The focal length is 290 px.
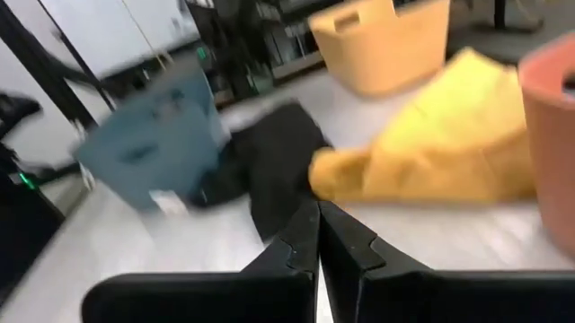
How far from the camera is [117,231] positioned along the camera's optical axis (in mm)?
415

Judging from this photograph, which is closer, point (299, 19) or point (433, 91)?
point (433, 91)

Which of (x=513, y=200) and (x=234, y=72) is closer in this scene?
(x=513, y=200)

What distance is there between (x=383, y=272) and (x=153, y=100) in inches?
25.33

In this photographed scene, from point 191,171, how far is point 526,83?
0.38 meters

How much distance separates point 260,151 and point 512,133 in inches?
10.84

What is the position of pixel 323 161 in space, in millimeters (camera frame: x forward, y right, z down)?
(304, 33, -2)

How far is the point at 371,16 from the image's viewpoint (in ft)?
2.10

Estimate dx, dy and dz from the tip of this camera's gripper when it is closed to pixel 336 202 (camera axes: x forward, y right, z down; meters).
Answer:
(0.204, 0.037, 0.024)

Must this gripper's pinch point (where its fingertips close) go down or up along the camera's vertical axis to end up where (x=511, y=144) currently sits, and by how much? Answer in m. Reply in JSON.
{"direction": "up", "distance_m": 0.034}

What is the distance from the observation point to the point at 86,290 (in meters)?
0.33

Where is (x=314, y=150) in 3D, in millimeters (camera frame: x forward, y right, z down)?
(381, 28, -16)

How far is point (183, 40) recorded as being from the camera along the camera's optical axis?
2.84m

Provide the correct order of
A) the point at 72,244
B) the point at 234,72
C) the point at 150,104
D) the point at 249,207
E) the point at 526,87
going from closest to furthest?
the point at 526,87, the point at 249,207, the point at 72,244, the point at 150,104, the point at 234,72

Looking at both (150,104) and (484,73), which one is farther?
(150,104)

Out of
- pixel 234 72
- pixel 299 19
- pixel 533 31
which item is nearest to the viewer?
pixel 234 72

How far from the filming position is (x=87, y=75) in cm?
63.3

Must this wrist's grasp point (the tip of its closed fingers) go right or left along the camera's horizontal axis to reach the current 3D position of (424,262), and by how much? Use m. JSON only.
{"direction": "right", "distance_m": 0.092}

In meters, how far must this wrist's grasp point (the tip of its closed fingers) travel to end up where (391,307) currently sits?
0.07

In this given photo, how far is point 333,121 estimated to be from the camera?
47.3 cm

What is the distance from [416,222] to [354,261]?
0.719ft

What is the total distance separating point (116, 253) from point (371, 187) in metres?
0.33

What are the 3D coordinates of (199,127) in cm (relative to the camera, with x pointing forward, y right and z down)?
(39.7, -12.6, -4.8)

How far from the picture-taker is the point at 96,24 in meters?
2.63

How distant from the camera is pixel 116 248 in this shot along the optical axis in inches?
15.01

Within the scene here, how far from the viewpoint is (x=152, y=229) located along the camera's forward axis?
1.280ft

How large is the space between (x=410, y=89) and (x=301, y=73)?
330 millimetres
